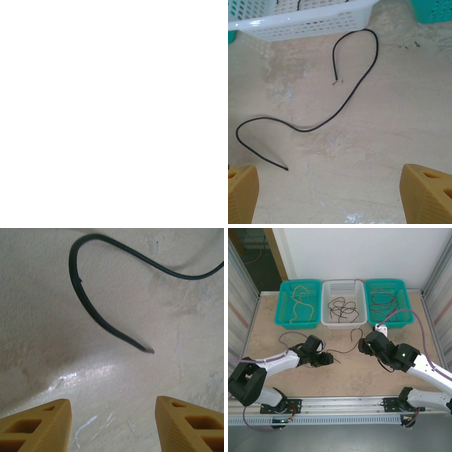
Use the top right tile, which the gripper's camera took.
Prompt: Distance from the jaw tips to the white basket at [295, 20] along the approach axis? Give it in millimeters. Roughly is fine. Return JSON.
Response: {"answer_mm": 227}

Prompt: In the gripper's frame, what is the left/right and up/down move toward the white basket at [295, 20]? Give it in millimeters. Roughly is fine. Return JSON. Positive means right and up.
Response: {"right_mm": -45, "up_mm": 30}

